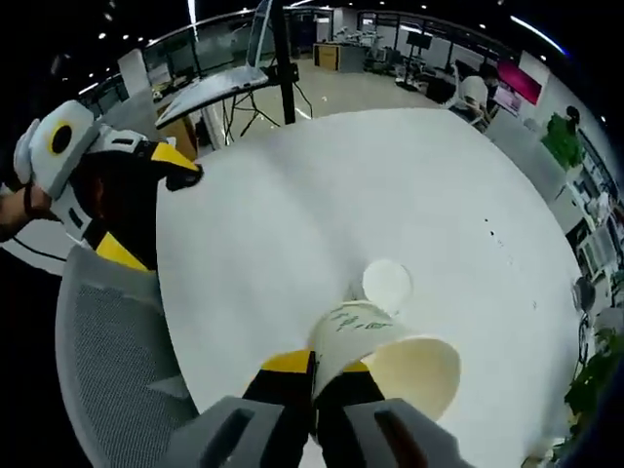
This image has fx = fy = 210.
Measured from the camera, point (276, 177) sits behind point (231, 230) by 57 millimetres.
The photo places point (453, 171) at a depth of 400 millimetres.
Measured from the camera, point (458, 312) is 243 millimetres away.
The depth of point (375, 245) is 297 millimetres.
As the crow flies, point (375, 245) to point (170, 311) is 327 millimetres.
Looking through the camera, point (349, 263) is about 283 millimetres away.
The z-distance from the camera to point (170, 311) is 243 millimetres.
